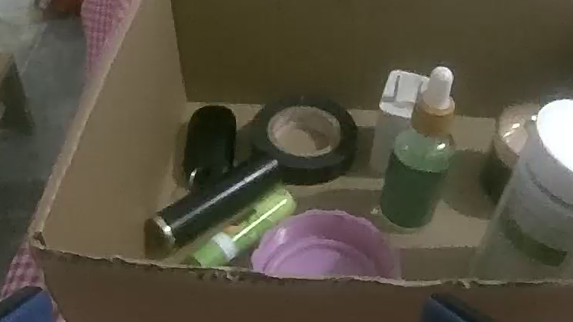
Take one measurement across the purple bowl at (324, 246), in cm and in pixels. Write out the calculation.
Physical size ~ 6.8 cm
Opposite edges: (258, 243), (390, 244)
Apparent size = sqrt((390 - 258)**2 + (244 - 243)**2) = 132 px
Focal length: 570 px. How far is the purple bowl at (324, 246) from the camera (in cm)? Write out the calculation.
Depth = focal length * physical size / apparent size = 570 * 6.8 / 132 = 29.4 cm
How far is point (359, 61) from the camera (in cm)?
35.6
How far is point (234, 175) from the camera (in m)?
0.32
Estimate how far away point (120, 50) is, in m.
0.25
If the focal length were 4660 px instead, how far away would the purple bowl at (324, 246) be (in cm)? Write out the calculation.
Depth = focal length * physical size / apparent size = 4660 * 6.8 / 132 = 240.1 cm
